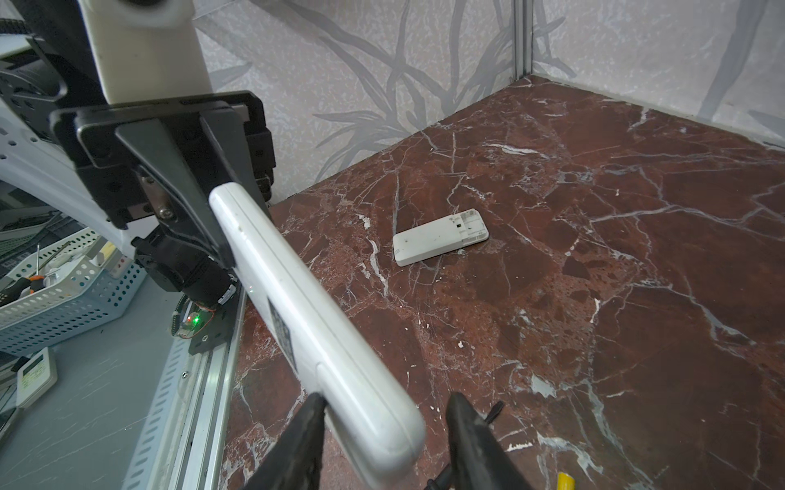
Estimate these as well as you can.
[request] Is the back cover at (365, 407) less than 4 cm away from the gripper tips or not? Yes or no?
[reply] Yes.
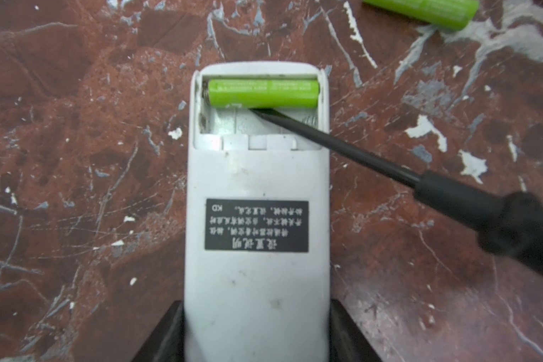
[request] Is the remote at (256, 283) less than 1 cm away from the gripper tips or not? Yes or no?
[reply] No.
